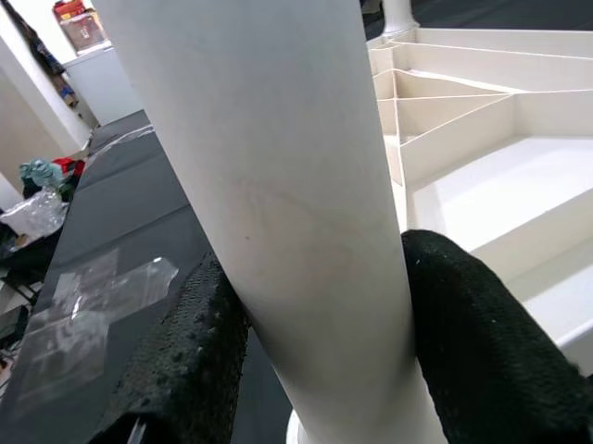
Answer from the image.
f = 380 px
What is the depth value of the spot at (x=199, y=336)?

About 6.2 centimetres.

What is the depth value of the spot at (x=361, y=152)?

About 6.0 centimetres.

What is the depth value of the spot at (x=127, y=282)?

About 29.0 centimetres.

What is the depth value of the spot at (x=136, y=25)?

About 5.4 centimetres.

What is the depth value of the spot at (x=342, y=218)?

About 6.1 centimetres.

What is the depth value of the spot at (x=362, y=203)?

About 6.2 centimetres.

